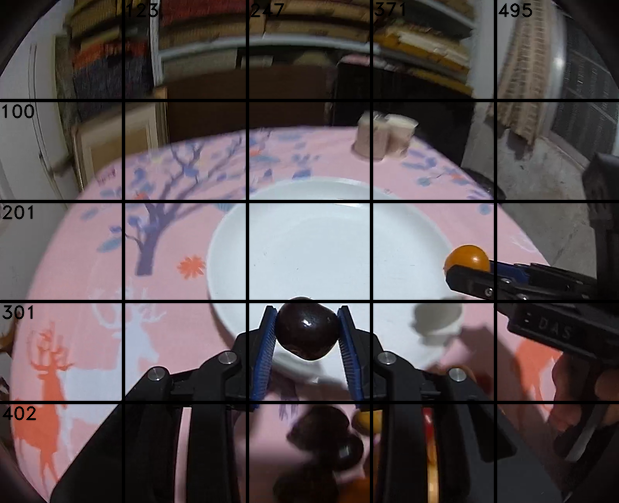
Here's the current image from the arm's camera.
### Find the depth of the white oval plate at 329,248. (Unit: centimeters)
26.3

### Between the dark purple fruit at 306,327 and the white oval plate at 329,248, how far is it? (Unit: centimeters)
16.8

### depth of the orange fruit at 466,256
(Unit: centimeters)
14.6

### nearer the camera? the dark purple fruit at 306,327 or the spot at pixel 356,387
spot at pixel 356,387

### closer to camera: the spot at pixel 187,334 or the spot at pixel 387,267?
spot at pixel 187,334

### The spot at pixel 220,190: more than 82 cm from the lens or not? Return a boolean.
false

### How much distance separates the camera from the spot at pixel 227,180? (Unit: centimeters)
36.0

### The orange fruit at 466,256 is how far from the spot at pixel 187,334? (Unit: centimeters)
23.9

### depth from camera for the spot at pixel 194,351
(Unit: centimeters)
17.7

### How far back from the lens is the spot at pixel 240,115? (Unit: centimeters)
102.7

